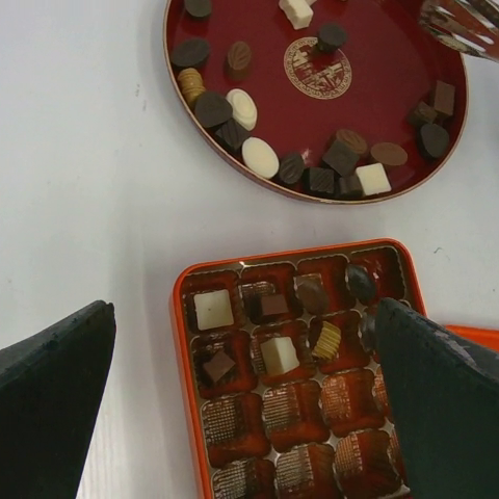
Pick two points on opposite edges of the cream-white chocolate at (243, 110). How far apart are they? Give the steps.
True span ≈ 3.9 cm
Edge pixels: (236, 88), (250, 130)
Span in the image = sqrt((250 - 236)^2 + (130 - 88)^2) = 44 px
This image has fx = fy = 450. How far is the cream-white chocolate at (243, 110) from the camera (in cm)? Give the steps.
Distance = focal length * true span / span in the image = 450 * 3.9 / 44 = 39.9 cm
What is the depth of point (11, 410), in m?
0.083
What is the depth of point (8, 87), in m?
0.367
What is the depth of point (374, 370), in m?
0.349
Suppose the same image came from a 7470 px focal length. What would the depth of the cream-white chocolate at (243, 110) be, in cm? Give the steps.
Distance = focal length * true span / span in the image = 7470 * 3.9 / 44 = 662.1 cm
